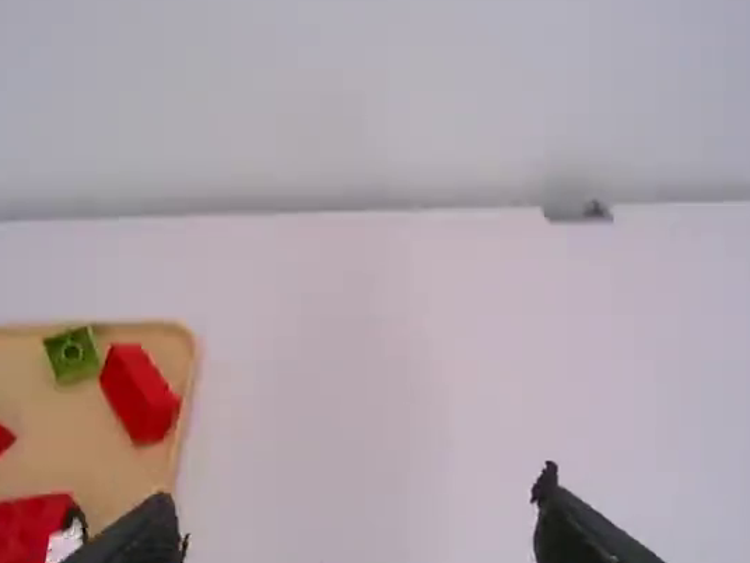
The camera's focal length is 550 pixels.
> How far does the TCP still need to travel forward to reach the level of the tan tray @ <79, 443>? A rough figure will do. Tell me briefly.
Close to 204 mm.
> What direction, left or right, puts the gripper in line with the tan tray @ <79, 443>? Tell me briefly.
Left for the tan tray @ <79, 443>.
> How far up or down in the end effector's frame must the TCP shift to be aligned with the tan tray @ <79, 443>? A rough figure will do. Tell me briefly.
Move 148 mm down.
